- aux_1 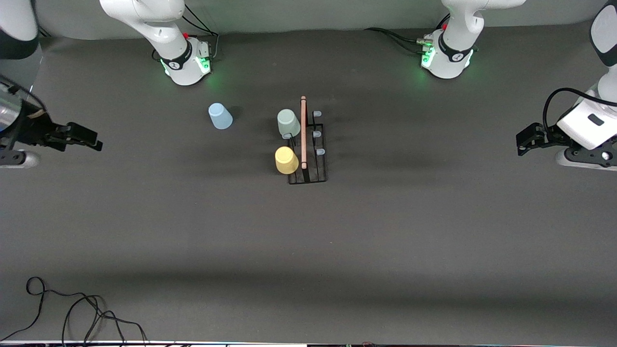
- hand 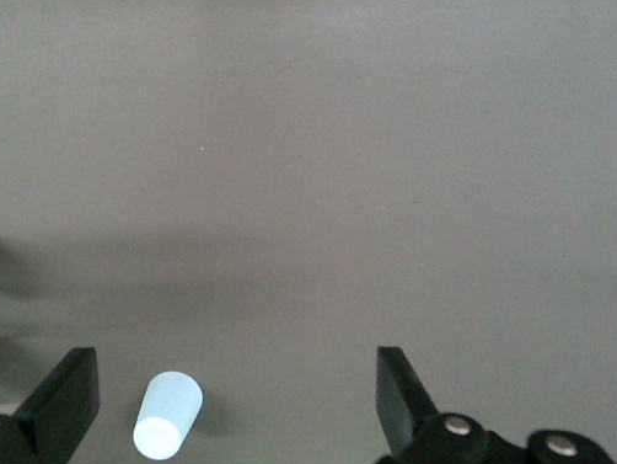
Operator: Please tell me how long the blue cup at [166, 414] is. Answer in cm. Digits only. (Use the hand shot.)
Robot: 10.5
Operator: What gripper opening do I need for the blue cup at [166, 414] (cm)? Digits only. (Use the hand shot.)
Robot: 6.6
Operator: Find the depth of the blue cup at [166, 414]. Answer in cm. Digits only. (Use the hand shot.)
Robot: 55.2
